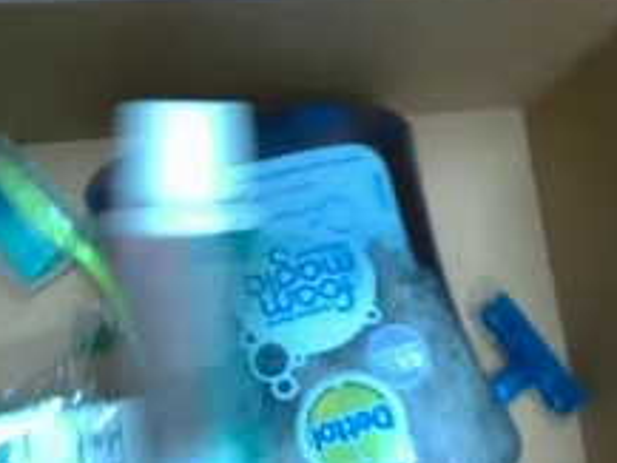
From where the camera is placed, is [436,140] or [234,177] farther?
[436,140]

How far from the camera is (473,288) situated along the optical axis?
27.8 centimetres

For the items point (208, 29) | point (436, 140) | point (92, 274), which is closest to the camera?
point (208, 29)

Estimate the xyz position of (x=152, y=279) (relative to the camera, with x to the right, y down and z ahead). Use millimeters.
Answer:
(-33, 11, 208)

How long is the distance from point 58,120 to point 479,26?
10.9 centimetres

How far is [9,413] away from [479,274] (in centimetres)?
13.4

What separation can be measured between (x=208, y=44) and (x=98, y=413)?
0.299 feet

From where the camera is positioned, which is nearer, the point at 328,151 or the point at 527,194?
the point at 328,151

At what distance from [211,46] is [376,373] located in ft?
0.26

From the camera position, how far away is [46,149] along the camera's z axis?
26.7 cm

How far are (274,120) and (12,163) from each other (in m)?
0.07

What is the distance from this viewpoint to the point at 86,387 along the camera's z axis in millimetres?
238

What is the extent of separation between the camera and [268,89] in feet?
0.80

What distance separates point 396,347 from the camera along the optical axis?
204 millimetres

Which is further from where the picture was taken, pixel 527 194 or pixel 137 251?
pixel 527 194

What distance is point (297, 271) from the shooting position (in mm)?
209

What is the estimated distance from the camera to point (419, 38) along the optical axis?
218 millimetres

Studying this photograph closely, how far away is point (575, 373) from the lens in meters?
0.27

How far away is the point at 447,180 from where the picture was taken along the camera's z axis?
28.3cm

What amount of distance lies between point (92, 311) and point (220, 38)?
0.09 m

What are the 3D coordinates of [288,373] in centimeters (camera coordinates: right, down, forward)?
(-0.4, 3.1, 20.1)

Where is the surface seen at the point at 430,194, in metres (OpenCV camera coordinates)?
(0.038, -0.011, 0.281)

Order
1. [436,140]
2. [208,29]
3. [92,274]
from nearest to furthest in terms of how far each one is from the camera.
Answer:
1. [208,29]
2. [92,274]
3. [436,140]
